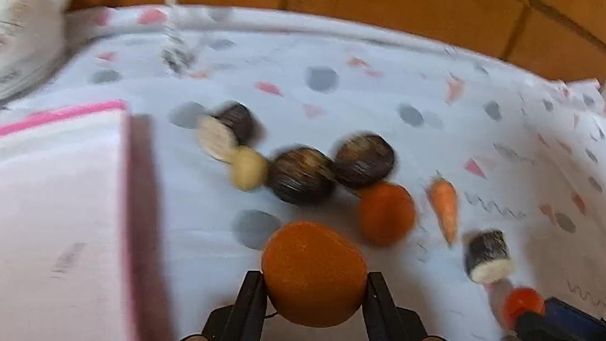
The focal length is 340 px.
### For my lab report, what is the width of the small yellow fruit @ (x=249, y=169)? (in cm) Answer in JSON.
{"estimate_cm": 2.4}

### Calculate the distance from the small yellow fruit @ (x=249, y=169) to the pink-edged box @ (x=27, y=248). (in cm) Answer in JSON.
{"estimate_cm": 15.8}

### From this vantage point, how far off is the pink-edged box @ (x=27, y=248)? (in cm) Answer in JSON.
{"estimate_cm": 15.1}

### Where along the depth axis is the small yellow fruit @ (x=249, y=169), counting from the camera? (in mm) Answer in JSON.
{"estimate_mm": 208}

